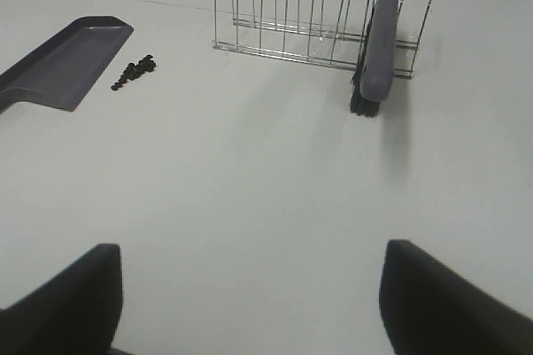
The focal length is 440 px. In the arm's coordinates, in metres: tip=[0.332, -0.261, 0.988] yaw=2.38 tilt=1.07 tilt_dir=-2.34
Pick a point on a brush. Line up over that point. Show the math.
Brush: at (376, 48)
Going straight down, the gripper lands: below the picture
Error right in the picture ≈ 0.133 m
Error up in the picture ≈ 0.307 m
Picture right, in the arm's axes = (cos(yaw), sin(yaw)) = (cos(2.38), sin(2.38)) = (-0.724, 0.690)
Picture up, in the arm's axes = (-sin(yaw), cos(yaw)) = (-0.690, -0.724)
Move = error right × picture right + error up × picture up = 0.133 × (-0.724, 0.690) + 0.307 × (-0.690, -0.724) = (-0.308, -0.130) m
Goal = tip + move = (0.332, -0.261) + (-0.308, -0.130) = (0.024, -0.391) m
Distance to move = √((-0.308)² + (-0.130)²) = 0.334 m
Lined up already (within 0.02 m)? 0.334 ≥ 0.02, so no
